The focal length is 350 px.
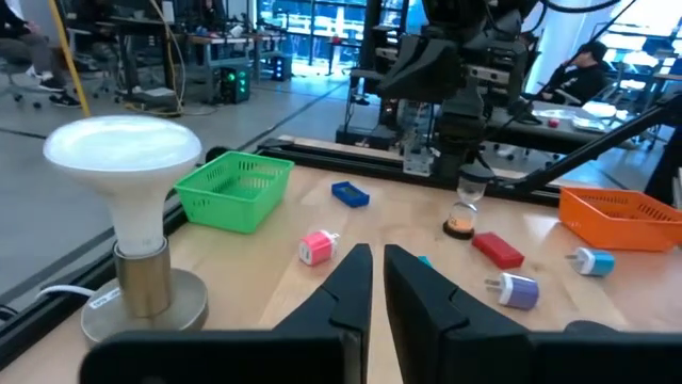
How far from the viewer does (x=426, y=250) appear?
1.501 feet

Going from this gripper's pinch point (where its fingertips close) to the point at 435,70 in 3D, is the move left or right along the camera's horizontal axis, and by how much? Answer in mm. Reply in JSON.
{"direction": "right", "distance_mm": 79}

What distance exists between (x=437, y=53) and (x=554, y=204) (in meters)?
0.440

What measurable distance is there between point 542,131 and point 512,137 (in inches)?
2.94

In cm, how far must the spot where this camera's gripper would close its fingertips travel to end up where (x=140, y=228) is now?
21.8

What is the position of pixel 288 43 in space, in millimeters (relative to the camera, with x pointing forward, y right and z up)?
(4386, -707, 1947)

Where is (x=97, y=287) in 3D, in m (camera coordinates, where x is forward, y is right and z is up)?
(0.329, -0.237, -0.088)

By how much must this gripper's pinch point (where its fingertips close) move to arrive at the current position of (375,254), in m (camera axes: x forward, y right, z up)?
(0.329, 0.030, -0.055)

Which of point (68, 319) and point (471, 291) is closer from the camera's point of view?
point (68, 319)

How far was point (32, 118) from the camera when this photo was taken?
321.1 cm

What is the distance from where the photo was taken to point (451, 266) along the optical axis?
16.94 inches

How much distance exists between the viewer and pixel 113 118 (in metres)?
0.241

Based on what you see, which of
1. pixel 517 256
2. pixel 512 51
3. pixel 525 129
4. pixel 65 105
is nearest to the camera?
pixel 512 51

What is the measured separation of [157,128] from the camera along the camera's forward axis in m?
0.244

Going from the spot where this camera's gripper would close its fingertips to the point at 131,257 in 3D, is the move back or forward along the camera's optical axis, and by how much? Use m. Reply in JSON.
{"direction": "forward", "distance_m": 0.153}

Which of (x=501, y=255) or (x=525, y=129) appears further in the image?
(x=525, y=129)

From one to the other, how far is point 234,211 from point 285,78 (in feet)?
14.950

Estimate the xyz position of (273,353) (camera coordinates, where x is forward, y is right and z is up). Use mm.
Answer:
(36, -7, -16)

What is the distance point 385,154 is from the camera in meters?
0.764

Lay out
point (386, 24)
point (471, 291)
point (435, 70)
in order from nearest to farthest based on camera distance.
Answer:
1. point (435, 70)
2. point (471, 291)
3. point (386, 24)

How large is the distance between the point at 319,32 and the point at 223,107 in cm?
147.2

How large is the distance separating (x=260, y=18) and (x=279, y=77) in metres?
0.758

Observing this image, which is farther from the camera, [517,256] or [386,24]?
[386,24]

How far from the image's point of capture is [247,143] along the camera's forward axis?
9.721 ft

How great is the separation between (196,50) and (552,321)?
418.8 cm

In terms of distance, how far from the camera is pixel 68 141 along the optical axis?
0.690ft

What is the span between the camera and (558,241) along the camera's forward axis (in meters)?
0.510
